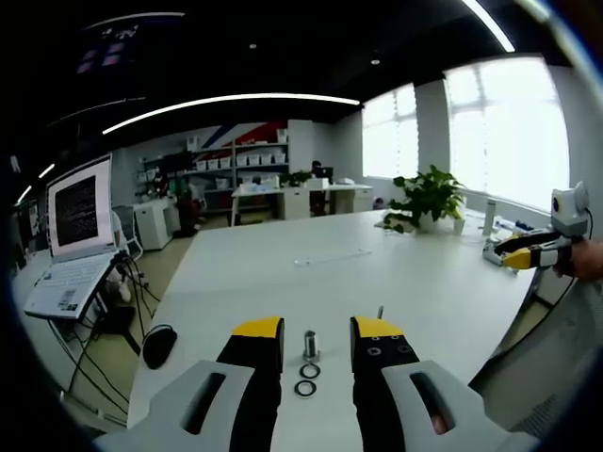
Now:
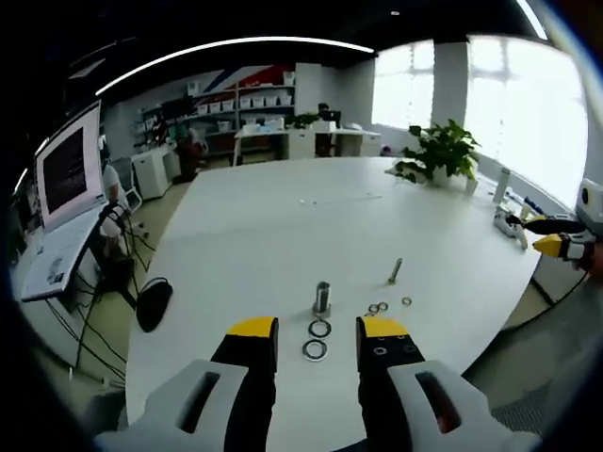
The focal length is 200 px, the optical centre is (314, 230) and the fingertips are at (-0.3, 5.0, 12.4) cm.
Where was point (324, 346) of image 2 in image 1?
[314, 386]
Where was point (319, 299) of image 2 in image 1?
[308, 346]
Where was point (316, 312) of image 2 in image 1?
[306, 357]
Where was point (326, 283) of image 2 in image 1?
[312, 332]
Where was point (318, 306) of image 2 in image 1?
[308, 352]
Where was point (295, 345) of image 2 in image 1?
[288, 385]
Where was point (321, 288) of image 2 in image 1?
[308, 336]
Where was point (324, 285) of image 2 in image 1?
[311, 333]
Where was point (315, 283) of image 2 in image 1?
[303, 333]
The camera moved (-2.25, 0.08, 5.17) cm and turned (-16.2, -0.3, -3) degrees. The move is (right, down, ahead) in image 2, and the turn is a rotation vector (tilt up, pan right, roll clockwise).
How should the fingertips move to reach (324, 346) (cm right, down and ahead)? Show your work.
Match in image 1: (314, 386)
Lens distortion: too large to triangulate
Estimated depth ≈ 25.3 cm
Right of the camera ≈ 1.5 cm
Down from the camera ≈ 16.8 cm
From the fingertips = (right, down, depth) - fingertips = (1.5, 16.8, 25.3) - (-0.3, 5.0, 12.4) = (1.8, 11.8, 12.9) cm
Is that point where the fingertips would close? no
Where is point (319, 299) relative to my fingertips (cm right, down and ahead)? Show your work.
Match in image 1: (308, 346)
Lens distortion: too large to triangulate
Estimated depth ≈ 27.7 cm
Right of the camera ≈ 0.8 cm
Down from the camera ≈ 10.1 cm
From the fingertips = (right, down, depth) - fingertips = (0.8, 10.1, 27.7) - (-0.3, 5.0, 12.4) = (1.1, 5.1, 15.3) cm
Is that point where the fingertips would close? no
